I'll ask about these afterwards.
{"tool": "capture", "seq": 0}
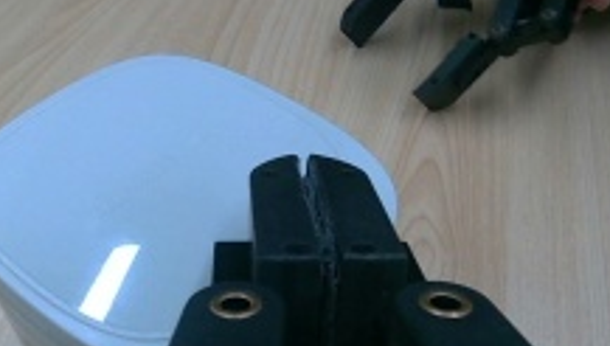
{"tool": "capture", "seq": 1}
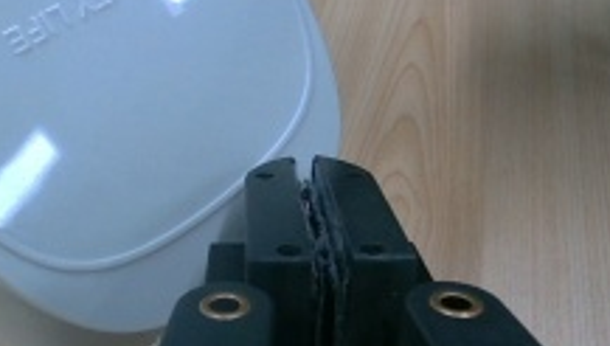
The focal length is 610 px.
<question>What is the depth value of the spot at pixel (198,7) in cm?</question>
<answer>11.8 centimetres</answer>
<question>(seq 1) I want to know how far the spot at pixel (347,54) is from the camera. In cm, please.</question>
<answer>32.2 centimetres</answer>
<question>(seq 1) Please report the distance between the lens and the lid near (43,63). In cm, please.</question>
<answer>10.0 centimetres</answer>
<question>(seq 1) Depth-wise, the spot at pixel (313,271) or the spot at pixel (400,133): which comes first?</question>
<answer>the spot at pixel (313,271)</answer>
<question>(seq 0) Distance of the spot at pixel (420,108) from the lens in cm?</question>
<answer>33.0 centimetres</answer>
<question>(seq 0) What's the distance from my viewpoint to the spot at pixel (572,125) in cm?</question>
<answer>32.5 centimetres</answer>
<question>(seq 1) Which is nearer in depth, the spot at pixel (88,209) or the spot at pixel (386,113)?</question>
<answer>the spot at pixel (88,209)</answer>
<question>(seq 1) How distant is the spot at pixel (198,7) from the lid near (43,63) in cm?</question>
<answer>3.2 centimetres</answer>
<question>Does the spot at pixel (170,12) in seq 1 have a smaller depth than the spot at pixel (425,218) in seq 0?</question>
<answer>yep</answer>
